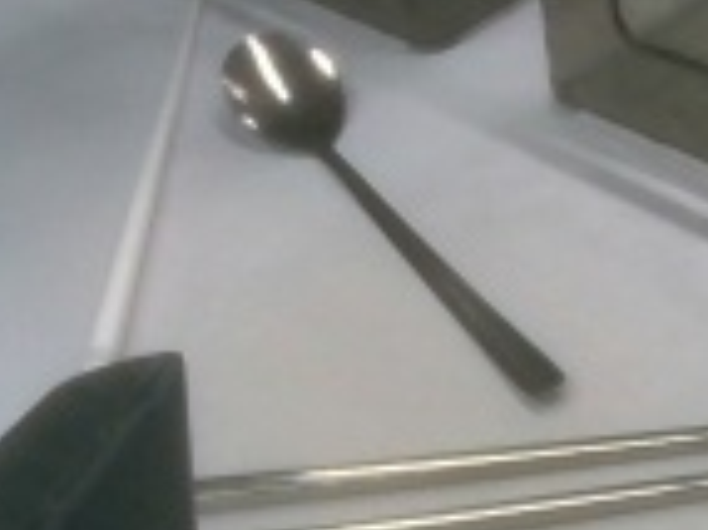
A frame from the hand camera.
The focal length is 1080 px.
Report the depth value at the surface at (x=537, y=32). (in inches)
14.7

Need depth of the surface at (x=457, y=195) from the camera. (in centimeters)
31.1

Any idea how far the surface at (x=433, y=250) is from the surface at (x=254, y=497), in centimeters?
8.9

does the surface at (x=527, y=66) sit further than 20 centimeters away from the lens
yes

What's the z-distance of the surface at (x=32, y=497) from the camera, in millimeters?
74

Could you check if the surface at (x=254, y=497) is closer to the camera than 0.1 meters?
no

